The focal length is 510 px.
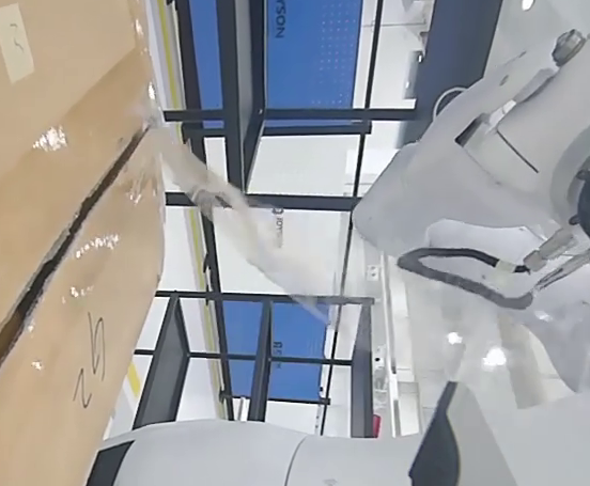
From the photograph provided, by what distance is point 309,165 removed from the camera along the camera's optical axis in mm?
3731

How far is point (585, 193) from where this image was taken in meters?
0.292

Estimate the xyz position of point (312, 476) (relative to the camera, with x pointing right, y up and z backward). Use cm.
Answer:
(2.1, -21.5, -45.7)

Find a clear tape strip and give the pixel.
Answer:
(235, 204)

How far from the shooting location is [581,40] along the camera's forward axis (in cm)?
35.4

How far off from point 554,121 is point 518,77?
0.044 m

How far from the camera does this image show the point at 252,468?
1.540 ft

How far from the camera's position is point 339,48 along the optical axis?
309.6 centimetres

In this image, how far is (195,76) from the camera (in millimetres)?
3078

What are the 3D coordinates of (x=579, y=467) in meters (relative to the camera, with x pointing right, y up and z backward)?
(0.217, -0.168, -0.398)

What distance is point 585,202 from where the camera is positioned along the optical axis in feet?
0.955

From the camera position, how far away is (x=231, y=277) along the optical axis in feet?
12.618

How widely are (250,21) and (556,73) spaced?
0.779 meters
